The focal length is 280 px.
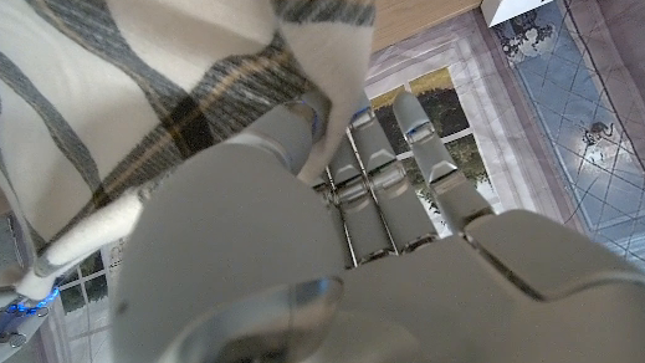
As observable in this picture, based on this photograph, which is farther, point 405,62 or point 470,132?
point 405,62

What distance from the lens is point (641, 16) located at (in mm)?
412

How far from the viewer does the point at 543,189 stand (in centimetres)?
43.2

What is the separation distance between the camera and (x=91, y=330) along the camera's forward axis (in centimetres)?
73.5

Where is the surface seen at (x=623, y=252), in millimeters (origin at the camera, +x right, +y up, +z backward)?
(462, -101, -381)

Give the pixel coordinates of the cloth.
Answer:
[141, 76]

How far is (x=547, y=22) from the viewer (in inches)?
18.67

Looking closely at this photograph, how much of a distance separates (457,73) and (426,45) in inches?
3.17

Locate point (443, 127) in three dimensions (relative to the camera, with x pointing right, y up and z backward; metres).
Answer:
(0.226, 0.092, -0.500)

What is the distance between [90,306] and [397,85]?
0.89 meters

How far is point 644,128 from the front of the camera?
1.326 ft

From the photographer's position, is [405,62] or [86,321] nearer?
[405,62]

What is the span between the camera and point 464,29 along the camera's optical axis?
0.52m

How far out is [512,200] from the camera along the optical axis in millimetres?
444

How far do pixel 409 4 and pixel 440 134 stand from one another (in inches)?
8.15

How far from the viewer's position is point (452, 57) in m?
0.52

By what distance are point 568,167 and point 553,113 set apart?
0.09 meters

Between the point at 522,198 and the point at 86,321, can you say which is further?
the point at 86,321
